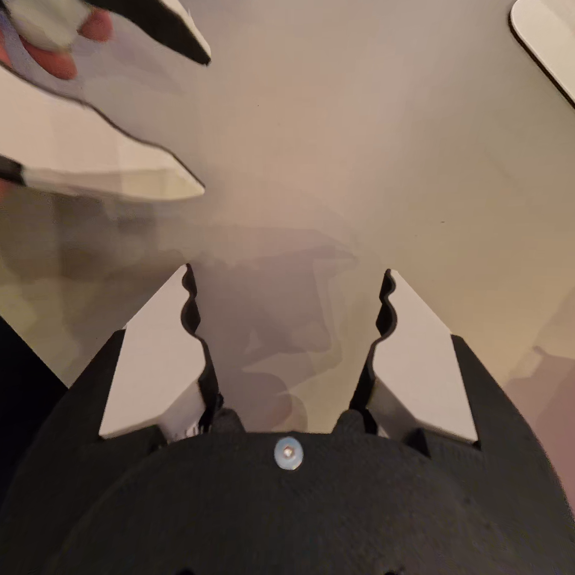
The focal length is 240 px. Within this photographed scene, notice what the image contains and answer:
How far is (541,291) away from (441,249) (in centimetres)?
9.1

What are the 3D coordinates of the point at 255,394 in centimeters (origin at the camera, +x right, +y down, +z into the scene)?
(-1.9, 6.4, 14.4)

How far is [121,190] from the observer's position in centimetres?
8.3

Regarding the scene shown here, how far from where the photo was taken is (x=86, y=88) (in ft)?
0.51

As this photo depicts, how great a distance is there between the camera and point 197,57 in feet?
0.36

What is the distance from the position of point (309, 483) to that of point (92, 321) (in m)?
0.15

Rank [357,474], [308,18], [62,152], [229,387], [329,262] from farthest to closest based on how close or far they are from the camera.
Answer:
[308,18] > [329,262] > [229,387] > [62,152] > [357,474]

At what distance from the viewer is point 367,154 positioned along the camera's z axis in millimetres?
182

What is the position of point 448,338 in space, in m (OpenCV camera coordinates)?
(0.055, 0.018, 0.082)

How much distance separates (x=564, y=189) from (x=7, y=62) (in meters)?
0.38

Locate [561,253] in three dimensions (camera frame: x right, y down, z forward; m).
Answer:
(0.225, -0.028, 0.198)

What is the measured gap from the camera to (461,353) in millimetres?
78

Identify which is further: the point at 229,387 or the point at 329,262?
the point at 329,262

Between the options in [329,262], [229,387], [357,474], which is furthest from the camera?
[329,262]

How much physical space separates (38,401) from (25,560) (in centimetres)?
20.1

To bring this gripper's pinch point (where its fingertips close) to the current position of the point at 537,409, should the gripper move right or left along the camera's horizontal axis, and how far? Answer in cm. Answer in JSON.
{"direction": "right", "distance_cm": 17.9}

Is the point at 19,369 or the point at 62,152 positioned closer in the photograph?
the point at 62,152

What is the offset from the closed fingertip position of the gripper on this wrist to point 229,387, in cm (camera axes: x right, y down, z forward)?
(-3.5, 7.4, -1.1)

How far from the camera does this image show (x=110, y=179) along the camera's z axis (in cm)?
7.8

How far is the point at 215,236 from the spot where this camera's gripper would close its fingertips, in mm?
50

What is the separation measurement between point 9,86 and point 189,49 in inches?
2.87

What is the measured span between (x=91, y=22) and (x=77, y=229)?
0.10m

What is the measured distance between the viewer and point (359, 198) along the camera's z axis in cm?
17.5

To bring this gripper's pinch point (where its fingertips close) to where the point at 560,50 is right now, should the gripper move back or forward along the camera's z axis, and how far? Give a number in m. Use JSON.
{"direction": "forward", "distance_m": 0.077}

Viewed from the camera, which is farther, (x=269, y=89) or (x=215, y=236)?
(x=269, y=89)

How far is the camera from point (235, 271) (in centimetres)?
15.3

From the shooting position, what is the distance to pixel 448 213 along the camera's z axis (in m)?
0.19
